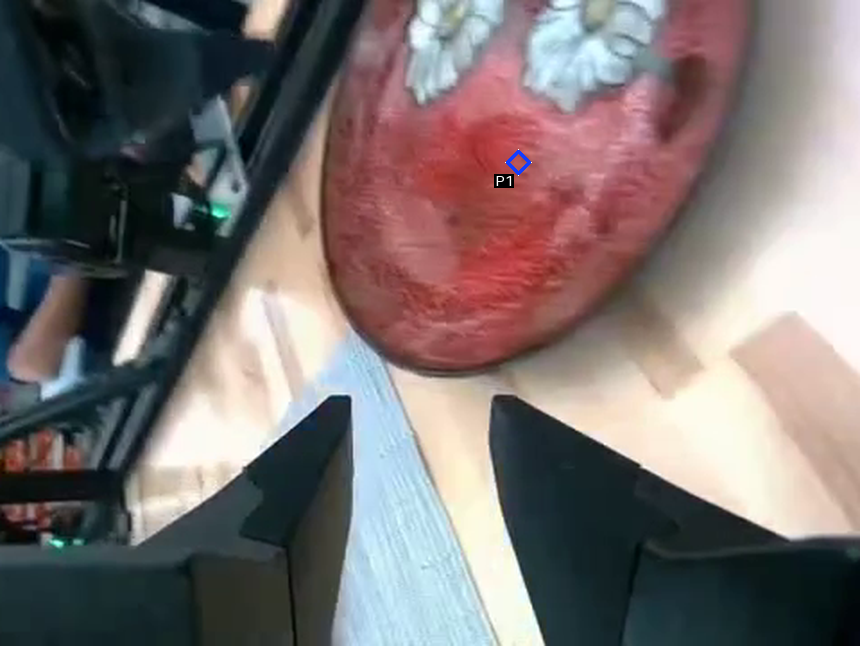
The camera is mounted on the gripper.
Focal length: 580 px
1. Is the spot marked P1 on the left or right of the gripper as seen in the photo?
right
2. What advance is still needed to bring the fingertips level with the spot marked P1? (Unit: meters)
roughly 0.141 m
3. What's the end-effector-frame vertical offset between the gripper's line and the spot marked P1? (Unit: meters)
0.035 m up
